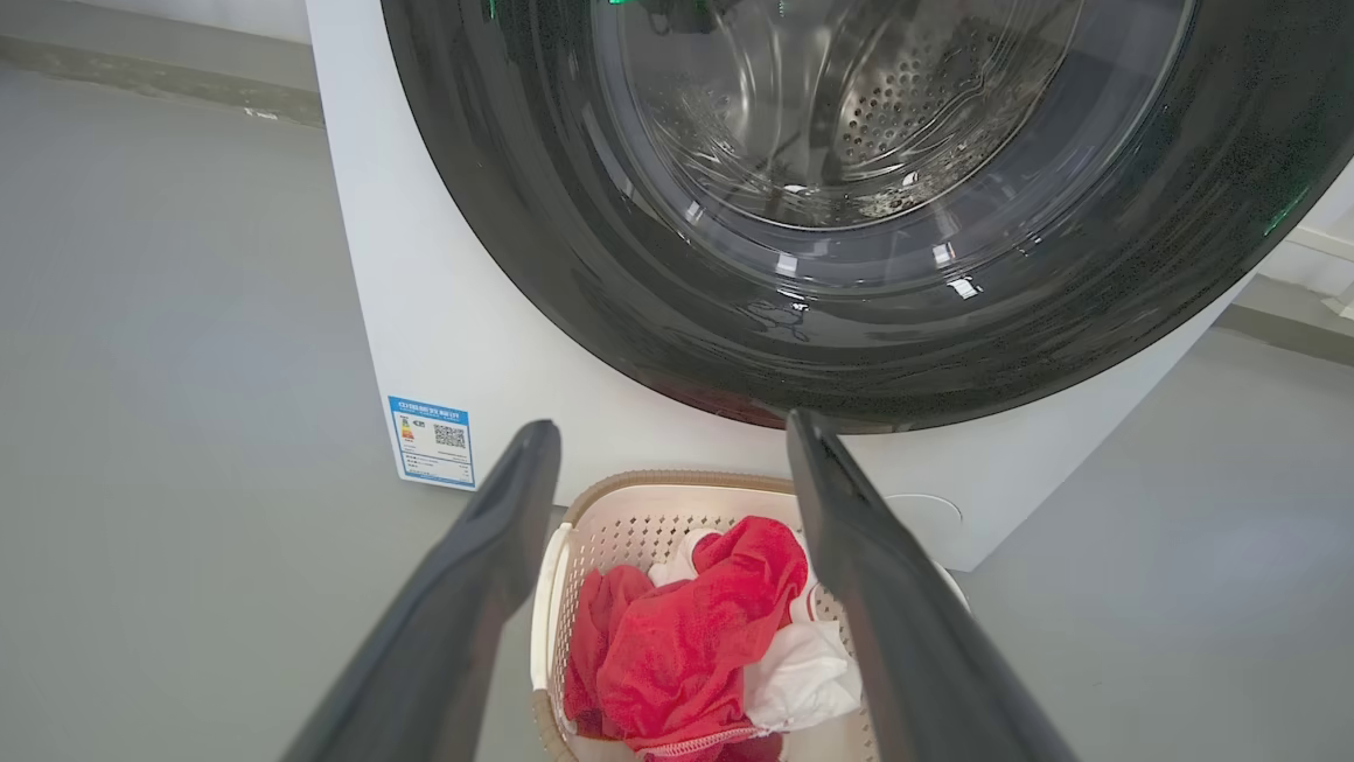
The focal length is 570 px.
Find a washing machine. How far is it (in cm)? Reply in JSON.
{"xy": [874, 174], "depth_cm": 34.5}
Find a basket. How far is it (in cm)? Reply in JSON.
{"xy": [636, 512], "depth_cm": 44.4}
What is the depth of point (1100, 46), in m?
0.273
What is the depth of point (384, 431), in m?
0.562
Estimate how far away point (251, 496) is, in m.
0.486
